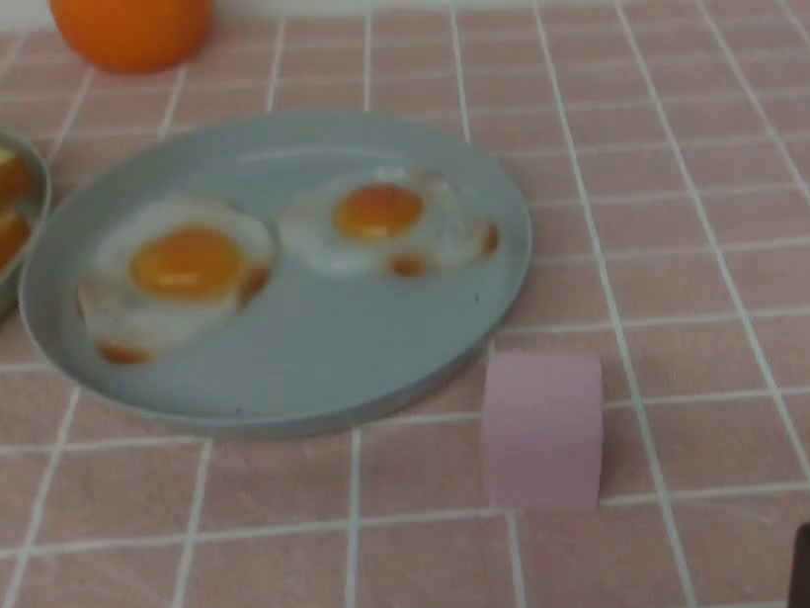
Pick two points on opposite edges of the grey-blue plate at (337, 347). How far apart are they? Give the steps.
True size ≈ 18.2 cm
Edges: (22, 275), (525, 275)
Size in pixels = 525 - 22 = 503 px
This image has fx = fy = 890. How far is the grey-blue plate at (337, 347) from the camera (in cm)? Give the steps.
Depth = focal length × true size / size in pixels = 890 × 18.2 / 503 = 32.2 cm
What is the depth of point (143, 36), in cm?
44.9
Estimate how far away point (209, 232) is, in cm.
35.6
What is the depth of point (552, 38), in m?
0.49
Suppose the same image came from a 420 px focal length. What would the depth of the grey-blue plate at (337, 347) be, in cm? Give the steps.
Depth = focal length × true size / size in pixels = 420 × 18.2 / 503 = 15.2 cm
